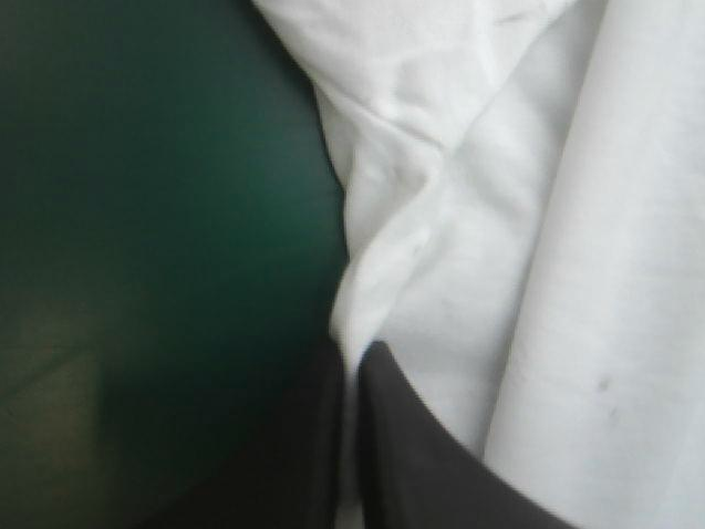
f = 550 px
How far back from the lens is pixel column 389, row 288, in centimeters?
12.2
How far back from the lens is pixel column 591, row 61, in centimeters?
13.3
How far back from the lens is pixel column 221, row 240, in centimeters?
12.4
